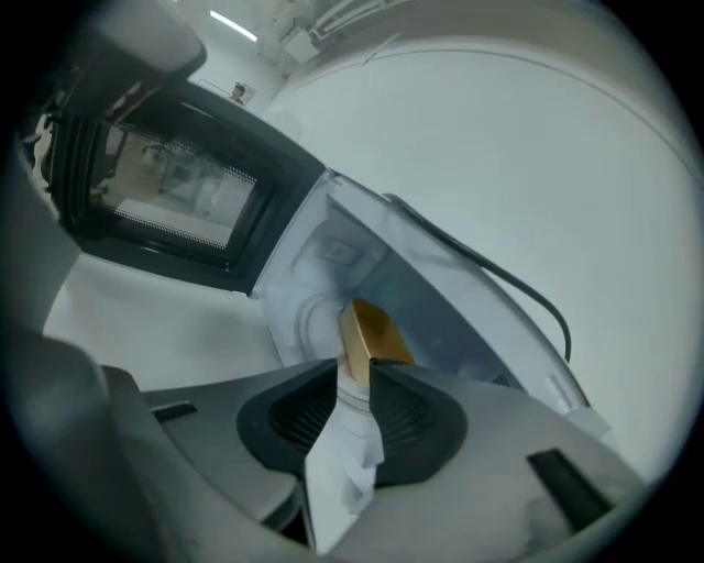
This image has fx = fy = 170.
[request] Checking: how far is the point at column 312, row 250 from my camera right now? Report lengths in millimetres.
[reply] 290 millimetres
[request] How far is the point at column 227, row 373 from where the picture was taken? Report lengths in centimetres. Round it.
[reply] 15 centimetres
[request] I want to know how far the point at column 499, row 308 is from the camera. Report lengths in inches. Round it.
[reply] 4 inches
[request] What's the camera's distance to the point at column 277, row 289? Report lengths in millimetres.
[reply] 275 millimetres
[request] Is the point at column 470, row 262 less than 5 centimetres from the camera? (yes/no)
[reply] No
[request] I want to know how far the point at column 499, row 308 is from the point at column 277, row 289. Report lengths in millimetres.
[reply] 297 millimetres
